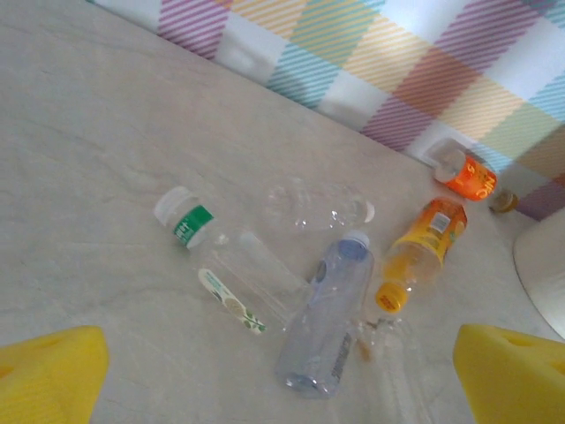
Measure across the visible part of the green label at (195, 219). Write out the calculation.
Real size ≈ 3.7 cm
Edge pixels: (178, 238), (206, 209)
Size in pixels = √((206 − 178)² + (238 − 209)²) = 40 px
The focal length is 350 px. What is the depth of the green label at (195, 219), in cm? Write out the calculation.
Distance = focal length × real size ÷ size in pixels = 350 × 3.7 ÷ 40 = 32.4 cm
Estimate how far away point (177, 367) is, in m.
0.287
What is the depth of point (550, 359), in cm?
7.0
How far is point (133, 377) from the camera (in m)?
0.271
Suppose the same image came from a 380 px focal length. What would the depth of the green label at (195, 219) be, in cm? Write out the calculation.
Distance = focal length × real size ÷ size in pixels = 380 × 3.7 ÷ 40 = 35.1 cm
